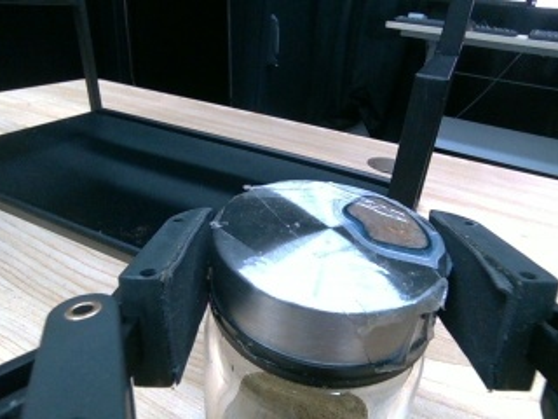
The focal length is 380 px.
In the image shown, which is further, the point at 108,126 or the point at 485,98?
the point at 485,98

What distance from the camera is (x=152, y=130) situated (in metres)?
0.332

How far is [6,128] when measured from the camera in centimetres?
31.4

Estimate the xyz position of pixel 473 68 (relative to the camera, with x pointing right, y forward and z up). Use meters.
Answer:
(0.712, 1.368, 0.514)

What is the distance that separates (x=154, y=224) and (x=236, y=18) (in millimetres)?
1456

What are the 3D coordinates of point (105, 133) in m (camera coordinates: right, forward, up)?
(-0.143, 0.313, 0.062)

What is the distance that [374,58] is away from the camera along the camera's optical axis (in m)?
1.986

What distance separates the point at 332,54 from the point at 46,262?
7.172 feet

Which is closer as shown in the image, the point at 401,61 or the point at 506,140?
the point at 506,140

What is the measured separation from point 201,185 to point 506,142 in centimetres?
142.8

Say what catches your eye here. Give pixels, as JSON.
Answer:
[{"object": "glass jar", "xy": [300, 254]}]

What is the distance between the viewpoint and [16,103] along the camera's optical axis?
0.378m

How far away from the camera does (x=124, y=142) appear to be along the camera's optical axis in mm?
300

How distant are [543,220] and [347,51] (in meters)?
2.025

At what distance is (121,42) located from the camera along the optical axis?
1408 millimetres

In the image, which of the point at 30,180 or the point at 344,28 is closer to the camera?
the point at 30,180

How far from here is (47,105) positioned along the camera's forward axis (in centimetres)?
38.1

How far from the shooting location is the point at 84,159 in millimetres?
264
